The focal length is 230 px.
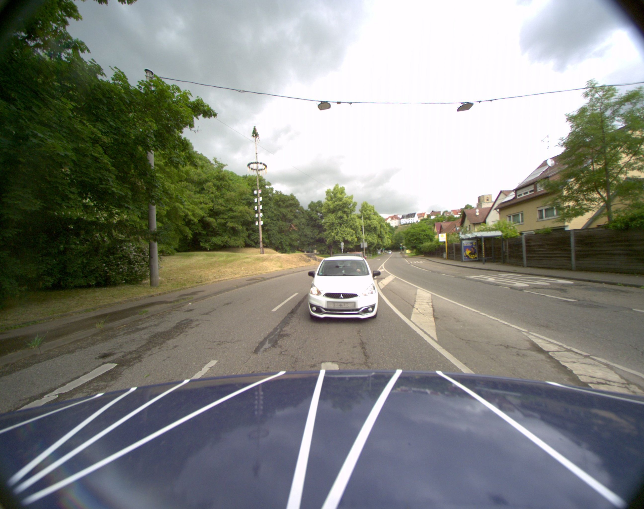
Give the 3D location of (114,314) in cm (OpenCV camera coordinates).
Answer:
(-616, 170, 668)

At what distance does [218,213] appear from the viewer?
37555 mm

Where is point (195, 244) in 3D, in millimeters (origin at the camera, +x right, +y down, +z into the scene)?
(-24477, -2446, 43211)

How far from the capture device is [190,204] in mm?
24847

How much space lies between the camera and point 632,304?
617 cm

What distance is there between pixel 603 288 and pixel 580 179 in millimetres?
6428

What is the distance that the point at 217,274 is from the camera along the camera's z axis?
15301 millimetres

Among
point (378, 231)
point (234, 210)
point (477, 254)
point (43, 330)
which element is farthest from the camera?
point (378, 231)

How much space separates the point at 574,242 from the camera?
11291 millimetres

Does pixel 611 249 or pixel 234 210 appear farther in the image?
pixel 234 210

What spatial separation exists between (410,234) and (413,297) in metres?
44.5

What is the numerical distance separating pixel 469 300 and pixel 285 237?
54.5 m

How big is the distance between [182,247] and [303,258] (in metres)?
23.5

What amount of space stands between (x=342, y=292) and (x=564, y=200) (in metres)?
14.7

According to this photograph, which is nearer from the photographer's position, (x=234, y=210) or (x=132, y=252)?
(x=132, y=252)

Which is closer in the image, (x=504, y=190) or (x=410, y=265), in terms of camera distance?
(x=410, y=265)

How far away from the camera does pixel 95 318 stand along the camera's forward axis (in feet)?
20.8

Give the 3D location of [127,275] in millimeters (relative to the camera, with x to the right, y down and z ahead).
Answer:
(-9208, 869, 10653)

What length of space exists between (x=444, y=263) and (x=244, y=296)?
2150cm

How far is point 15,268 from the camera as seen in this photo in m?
5.55

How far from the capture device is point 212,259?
24108 mm

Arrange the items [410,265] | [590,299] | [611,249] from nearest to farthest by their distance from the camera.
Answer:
[590,299], [611,249], [410,265]

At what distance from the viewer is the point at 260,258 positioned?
88.0ft
